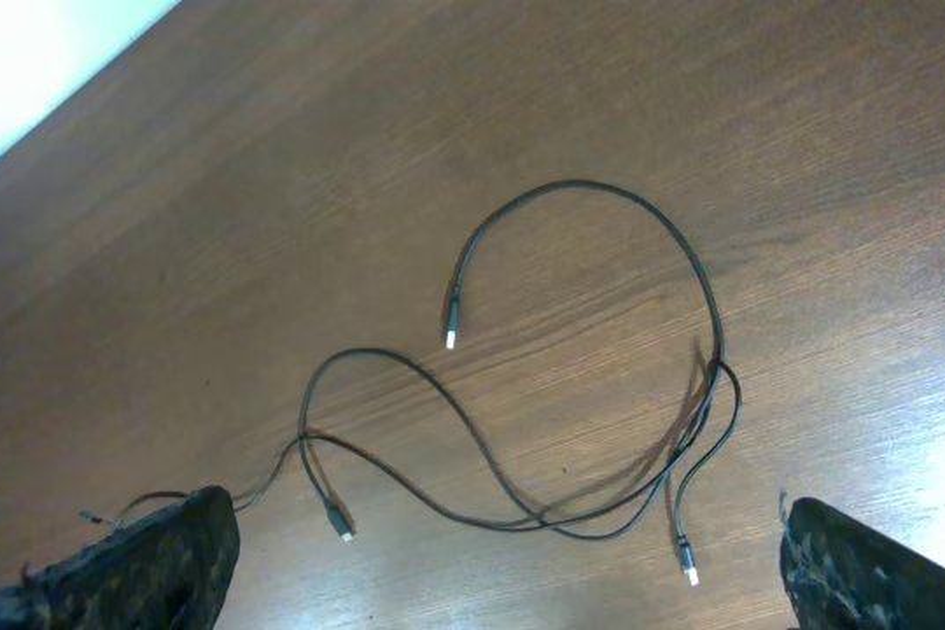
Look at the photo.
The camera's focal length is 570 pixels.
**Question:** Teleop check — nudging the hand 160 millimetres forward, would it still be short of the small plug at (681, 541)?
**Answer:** yep

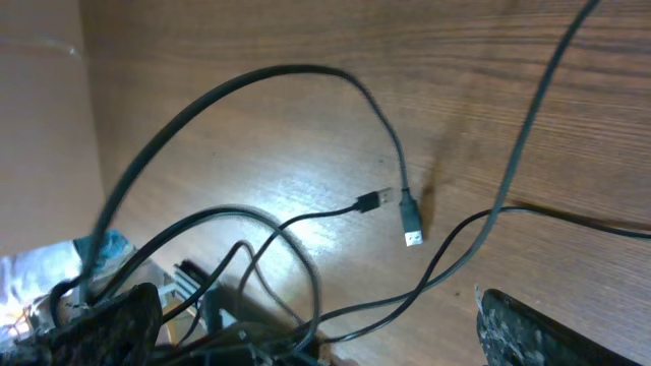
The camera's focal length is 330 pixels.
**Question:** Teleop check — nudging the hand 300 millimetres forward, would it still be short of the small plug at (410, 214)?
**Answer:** nope

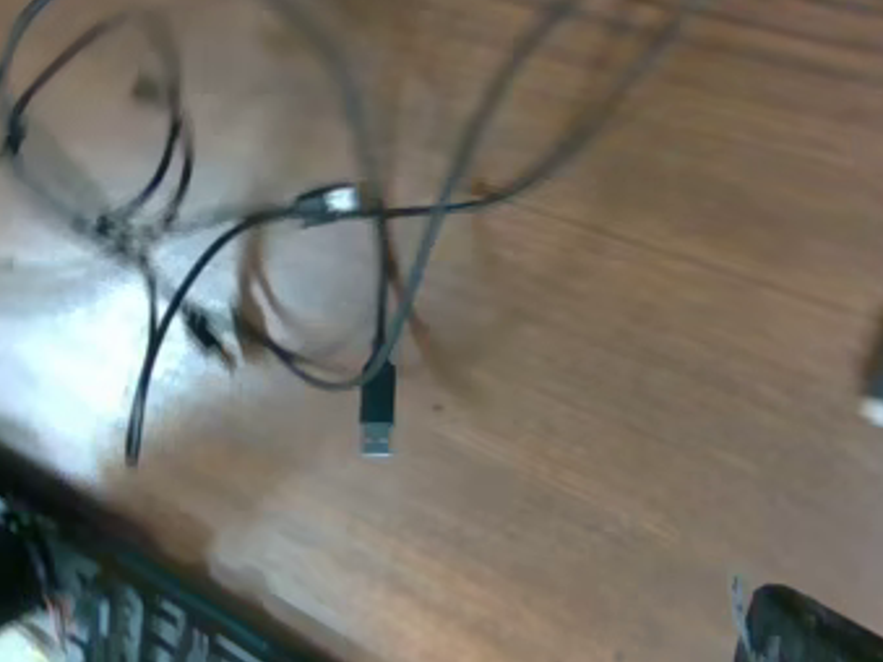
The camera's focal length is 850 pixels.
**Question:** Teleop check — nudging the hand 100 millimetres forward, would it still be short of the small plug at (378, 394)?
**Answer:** yep

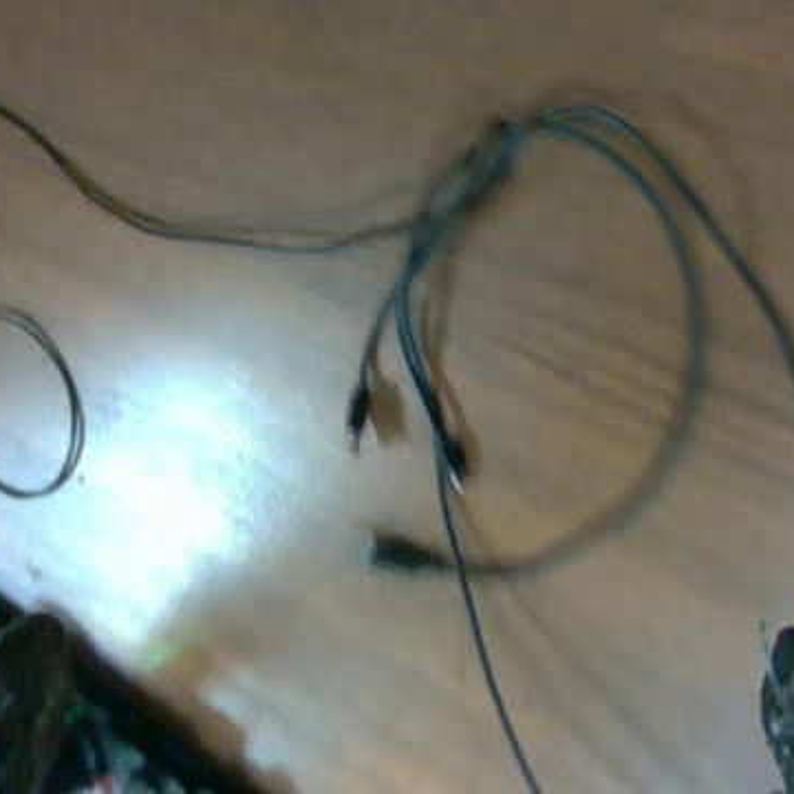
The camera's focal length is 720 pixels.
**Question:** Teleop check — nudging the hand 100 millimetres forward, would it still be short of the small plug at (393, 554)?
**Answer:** yep

